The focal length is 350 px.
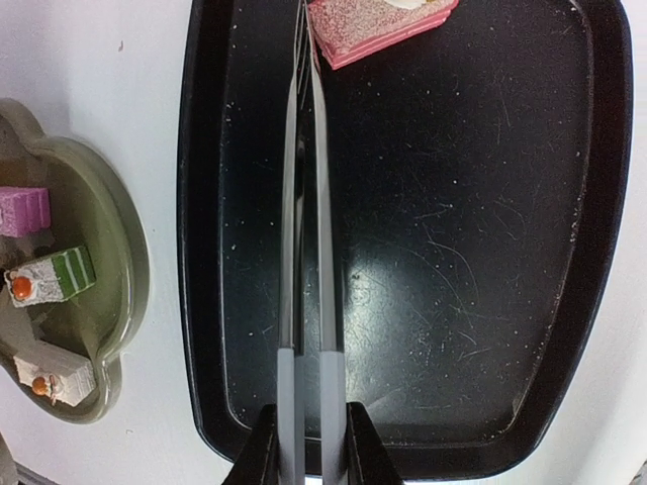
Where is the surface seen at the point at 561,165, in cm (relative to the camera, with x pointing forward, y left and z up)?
(16.2, -14.1, 4.5)

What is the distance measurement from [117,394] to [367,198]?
0.795 ft

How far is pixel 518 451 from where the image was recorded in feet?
0.632

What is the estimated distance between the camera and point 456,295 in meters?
0.187

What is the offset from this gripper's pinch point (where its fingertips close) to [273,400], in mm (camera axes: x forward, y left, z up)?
(122, 28, -53)

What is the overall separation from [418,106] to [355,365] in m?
0.153

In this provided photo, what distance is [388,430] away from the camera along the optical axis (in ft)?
0.705

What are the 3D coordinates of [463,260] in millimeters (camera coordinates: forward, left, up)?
(182, -82, -10)

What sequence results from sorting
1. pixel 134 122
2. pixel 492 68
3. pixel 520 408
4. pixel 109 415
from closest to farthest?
pixel 492 68 < pixel 134 122 < pixel 520 408 < pixel 109 415

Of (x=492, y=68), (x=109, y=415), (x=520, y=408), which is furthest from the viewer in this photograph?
(x=109, y=415)

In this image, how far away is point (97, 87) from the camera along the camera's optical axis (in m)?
0.175

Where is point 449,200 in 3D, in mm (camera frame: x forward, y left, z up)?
(175, -71, 23)

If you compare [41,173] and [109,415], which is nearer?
[41,173]

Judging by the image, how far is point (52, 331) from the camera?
0.731 feet

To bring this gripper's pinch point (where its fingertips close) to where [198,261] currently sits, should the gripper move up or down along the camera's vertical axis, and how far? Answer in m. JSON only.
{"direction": "up", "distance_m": 0.042}

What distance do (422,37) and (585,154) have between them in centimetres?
11.8

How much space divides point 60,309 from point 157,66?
0.193 metres

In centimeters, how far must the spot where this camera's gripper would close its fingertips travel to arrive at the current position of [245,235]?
11.8

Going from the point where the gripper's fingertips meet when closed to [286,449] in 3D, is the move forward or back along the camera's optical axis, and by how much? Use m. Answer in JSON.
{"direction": "back", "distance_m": 0.021}

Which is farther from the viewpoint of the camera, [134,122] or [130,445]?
[130,445]

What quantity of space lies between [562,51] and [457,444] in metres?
0.273

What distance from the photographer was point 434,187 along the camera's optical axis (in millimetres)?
174

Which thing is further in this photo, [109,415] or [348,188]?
[109,415]

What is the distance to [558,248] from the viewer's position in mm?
174

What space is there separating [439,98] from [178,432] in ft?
0.971

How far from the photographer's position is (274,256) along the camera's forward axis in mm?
190

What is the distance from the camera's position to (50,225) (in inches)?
7.78
